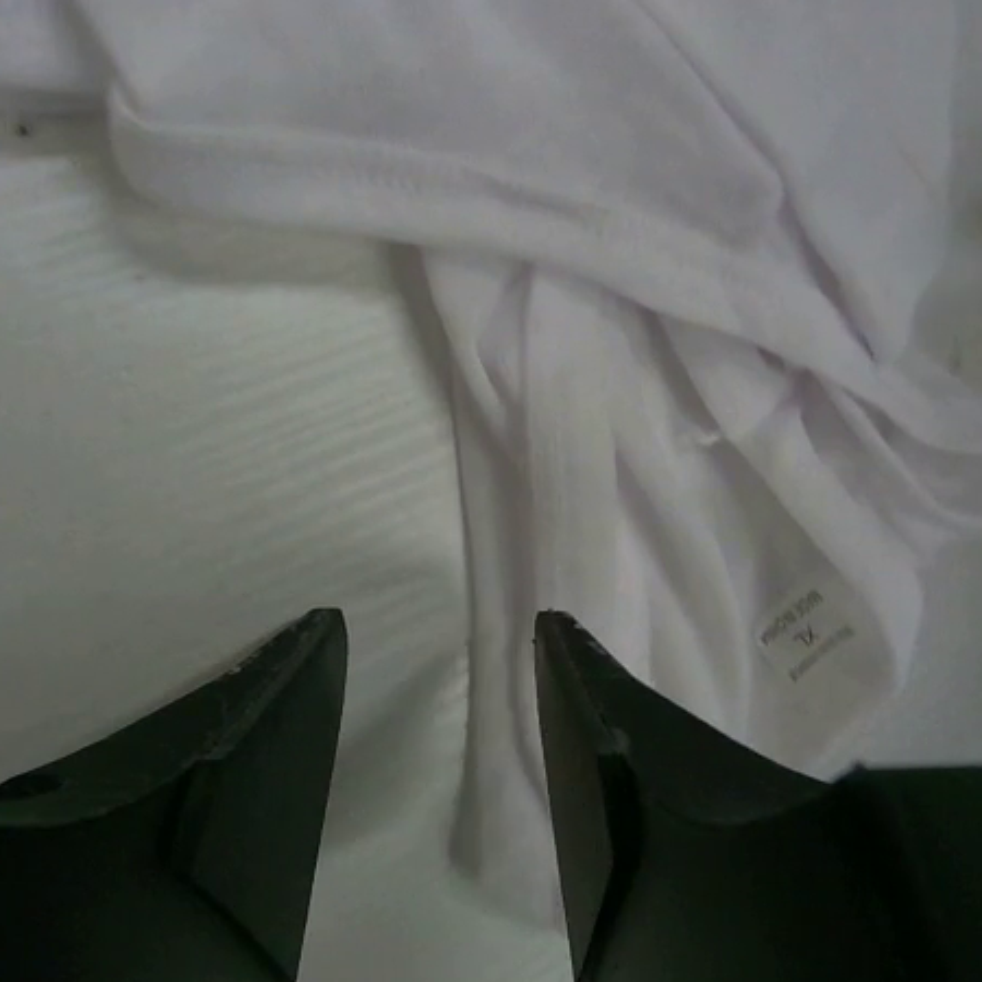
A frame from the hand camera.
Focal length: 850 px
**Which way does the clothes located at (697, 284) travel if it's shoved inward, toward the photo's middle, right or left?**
left

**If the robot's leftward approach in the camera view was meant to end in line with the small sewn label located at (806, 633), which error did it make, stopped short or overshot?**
overshot

